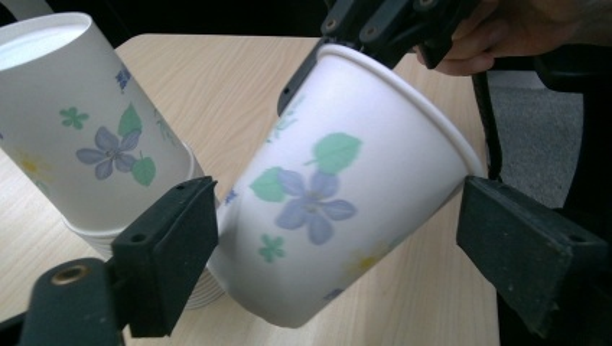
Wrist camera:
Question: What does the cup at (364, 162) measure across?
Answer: The cup at (364, 162) has a width of 6.2 cm.

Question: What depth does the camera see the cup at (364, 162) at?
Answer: From the viewpoint of this photo, the cup at (364, 162) is 9.9 cm away.

